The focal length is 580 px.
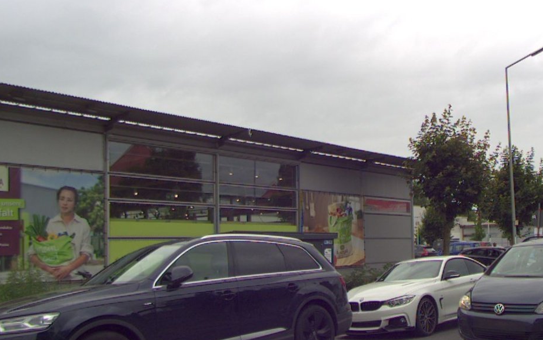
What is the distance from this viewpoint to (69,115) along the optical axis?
50.5 ft

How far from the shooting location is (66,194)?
15.3 metres

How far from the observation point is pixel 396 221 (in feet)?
83.7

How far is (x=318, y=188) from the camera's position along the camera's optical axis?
72.7ft

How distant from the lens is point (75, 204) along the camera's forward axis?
15453 millimetres

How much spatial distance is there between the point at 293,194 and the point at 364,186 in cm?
431

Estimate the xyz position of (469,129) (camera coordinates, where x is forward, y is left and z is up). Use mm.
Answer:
(23120, -8060, 1575)

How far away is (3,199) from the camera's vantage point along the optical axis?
562 inches

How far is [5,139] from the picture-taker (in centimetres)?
1453

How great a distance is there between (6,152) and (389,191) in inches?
625

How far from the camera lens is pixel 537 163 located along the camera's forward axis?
29445 millimetres

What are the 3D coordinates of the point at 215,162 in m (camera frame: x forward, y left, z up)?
(18.76, 1.74, 0.21)

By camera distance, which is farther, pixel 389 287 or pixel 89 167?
pixel 89 167

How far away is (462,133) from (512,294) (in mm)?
15580

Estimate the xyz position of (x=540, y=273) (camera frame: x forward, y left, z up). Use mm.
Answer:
(7925, -3867, -1414)

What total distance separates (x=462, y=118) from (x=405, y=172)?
3.02m

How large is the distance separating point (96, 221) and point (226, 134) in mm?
4808

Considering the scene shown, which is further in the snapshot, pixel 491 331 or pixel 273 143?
pixel 273 143

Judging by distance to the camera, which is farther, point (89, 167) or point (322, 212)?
point (322, 212)

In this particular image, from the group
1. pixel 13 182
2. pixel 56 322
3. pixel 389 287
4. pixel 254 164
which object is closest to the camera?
pixel 56 322

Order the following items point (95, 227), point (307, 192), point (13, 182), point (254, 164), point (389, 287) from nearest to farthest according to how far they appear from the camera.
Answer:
point (389, 287) → point (13, 182) → point (95, 227) → point (307, 192) → point (254, 164)

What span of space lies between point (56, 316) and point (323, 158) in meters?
17.5

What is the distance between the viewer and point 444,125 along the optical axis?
69.9 ft
